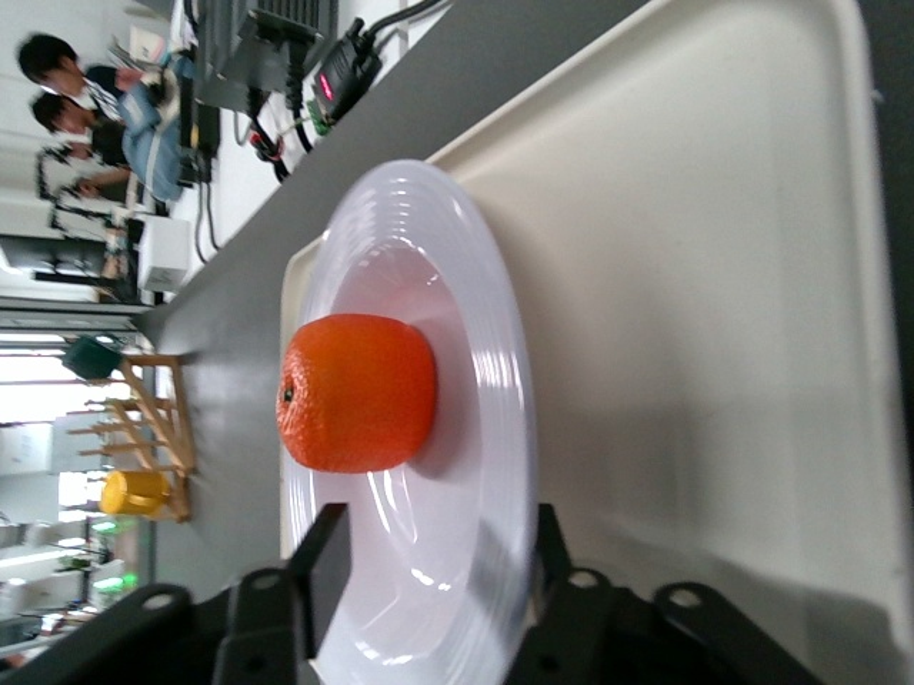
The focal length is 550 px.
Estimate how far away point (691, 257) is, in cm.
14.5
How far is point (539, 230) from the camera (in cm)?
19.5
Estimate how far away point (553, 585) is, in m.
0.115
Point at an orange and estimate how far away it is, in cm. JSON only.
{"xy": [359, 393], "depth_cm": 21.2}
